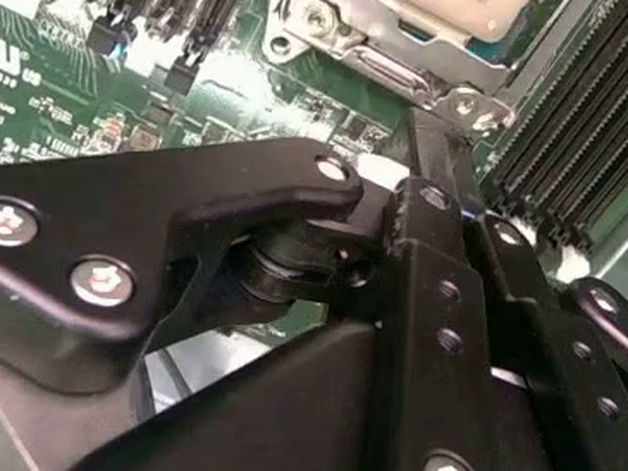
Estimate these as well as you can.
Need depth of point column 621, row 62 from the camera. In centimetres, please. About 18.1 centimetres.
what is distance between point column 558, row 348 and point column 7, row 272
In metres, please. Roughly 0.067 metres in a straight line.
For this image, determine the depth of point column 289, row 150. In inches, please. 4.6 inches or so.
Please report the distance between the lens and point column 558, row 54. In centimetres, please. Its depth is about 18.1 centimetres.
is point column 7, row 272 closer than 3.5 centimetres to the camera no
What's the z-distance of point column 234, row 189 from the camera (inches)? Looks like 3.8 inches.
